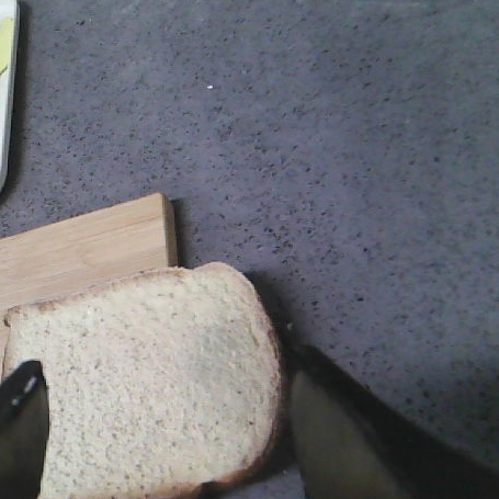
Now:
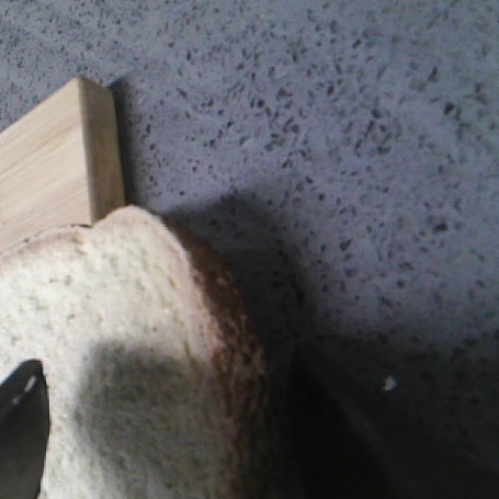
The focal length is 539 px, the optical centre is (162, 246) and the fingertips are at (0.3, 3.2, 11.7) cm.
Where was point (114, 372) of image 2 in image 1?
[205, 341]
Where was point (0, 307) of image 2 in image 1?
[115, 308]
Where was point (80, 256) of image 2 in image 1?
[181, 283]
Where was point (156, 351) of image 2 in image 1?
[232, 331]
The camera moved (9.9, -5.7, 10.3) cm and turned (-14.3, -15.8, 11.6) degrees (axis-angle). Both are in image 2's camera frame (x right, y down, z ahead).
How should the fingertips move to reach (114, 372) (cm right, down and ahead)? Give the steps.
Same point in image 1: (205, 341)
Lens distortion: small
Without the rotation = (205, 341) rotated by (14.3, 15.8, -11.6) degrees = (366, 180)
Parallax in x = 366 - 114 = 252 px
Pixels from centre = 366 - 162 = 204 px
Depth = (focal length · move right - pixels from centre · move ahead) / parallax = (539 · 9.9 - 204 · 10.3) / 252 = (5336.1 - 2101.2) / 252 = 3234.9 / 252 = 12.8 cm
Right of the camera = (x - centre x) · depth / focal length = (114 - 162) · 12.8 / 539 = -1.1 cm
Down from the camera = (y - centre y) · depth / focal length = (372 - 246) · 12.8 / 539 = 3.0 cm
From the fingertips = (right, down, depth) - fingertips = (-1.1, 3.0, 12.8) - (0.3, 3.2, 11.7) = (-1.4, -0.2, 1.1) cm
Between the fingers? maybe
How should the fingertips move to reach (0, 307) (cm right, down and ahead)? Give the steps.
Same point in image 1: (115, 308)
Lens distortion: small
Without the rotation = (115, 308) rotated by (14.3, 15.8, -11.6) degrees = (265, 166)
Parallax in x = 265 - 0 = 265 px
Pixels from centre = 265 - 162 = 103 px
Depth = (focal length · move right - pixels from centre · move ahead) / parallax = (539 · 9.9 - 103 · 10.3) / 265 = (5336.1 - 1060.9) / 265 = 4275.2 / 265 = 16.1 cm
Right of the camera = (x - centre x) · depth / focal length = (0 - 162) · 16.1 / 539 = -4.8 cm
Down from the camera = (y - centre y) · depth / focal length = (307 - 246) · 16.1 / 539 = 1.8 cm
From the fingertips = (right, down, depth) - fingertips = (-4.8, 1.8, 16.1) - (0.3, 3.2, 11.7) = (-5.1, -1.4, 4.4) cm
Between the fingers? no
